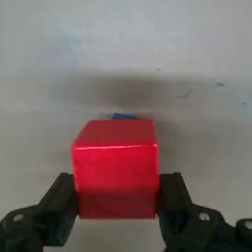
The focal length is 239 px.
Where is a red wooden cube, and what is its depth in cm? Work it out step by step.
Location: (114, 165)
Edges: (73, 169), (159, 169)
Size in the image = 159 - 73 = 86 px
Actual size ≈ 4.4 cm
Depth = focal length × actual size / size in the image = 239 × 4.4 / 86 = 12.2 cm
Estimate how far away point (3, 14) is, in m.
0.216
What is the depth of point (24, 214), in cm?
9.9
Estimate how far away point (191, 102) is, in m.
0.233
